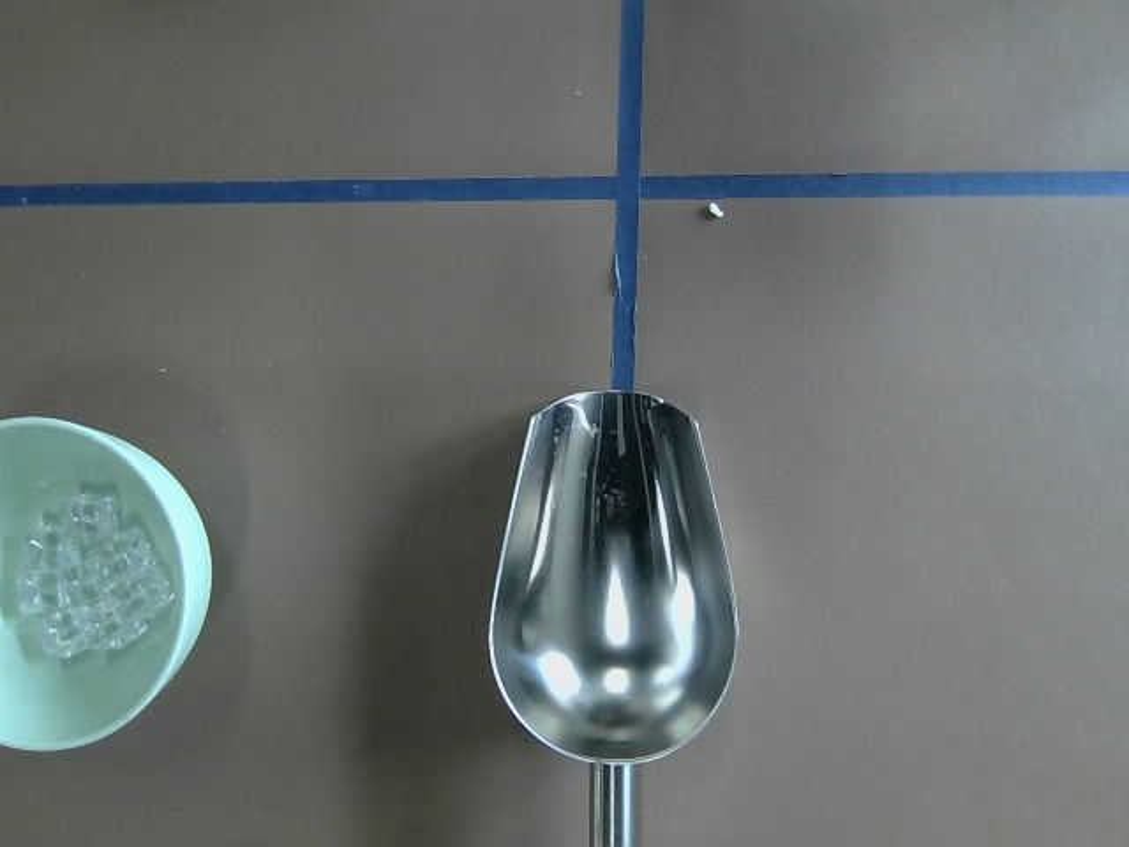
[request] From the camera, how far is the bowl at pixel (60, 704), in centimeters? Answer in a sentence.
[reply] Looking through the camera, the bowl at pixel (60, 704) is about 36cm away.
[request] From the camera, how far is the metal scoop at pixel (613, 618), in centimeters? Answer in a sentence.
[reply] Looking through the camera, the metal scoop at pixel (613, 618) is about 34cm away.
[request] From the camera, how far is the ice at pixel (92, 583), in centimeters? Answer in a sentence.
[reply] Looking through the camera, the ice at pixel (92, 583) is about 38cm away.
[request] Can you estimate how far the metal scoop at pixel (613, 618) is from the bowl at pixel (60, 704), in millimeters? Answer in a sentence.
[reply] The vector from the bowl at pixel (60, 704) to the metal scoop at pixel (613, 618) has a length of 249mm.
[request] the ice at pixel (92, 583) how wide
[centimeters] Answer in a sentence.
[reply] A grasp on the ice at pixel (92, 583) requires a jaw opening of about 7cm.
